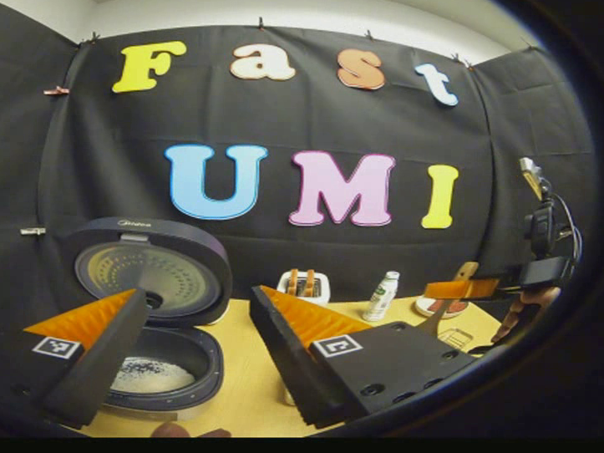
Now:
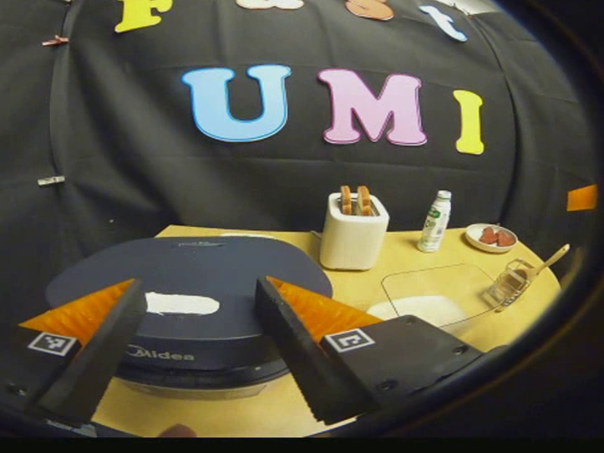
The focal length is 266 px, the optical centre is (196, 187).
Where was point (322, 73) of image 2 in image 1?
[297, 156]
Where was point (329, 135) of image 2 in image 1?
[294, 218]
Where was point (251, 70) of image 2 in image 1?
[229, 150]
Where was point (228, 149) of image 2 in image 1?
[198, 224]
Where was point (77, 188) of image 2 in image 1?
[55, 241]
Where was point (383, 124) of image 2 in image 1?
[349, 207]
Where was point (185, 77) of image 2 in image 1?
[168, 151]
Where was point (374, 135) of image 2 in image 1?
[338, 218]
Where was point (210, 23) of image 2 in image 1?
[201, 92]
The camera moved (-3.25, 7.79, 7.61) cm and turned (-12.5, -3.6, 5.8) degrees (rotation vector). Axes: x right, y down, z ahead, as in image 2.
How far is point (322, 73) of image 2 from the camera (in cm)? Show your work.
In image 1: (297, 156)
Lens distortion: too large to triangulate
Depth ~ 69.9 cm
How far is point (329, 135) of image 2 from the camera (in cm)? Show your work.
In image 1: (294, 218)
Lens distortion: too large to triangulate
Depth ~ 74.7 cm
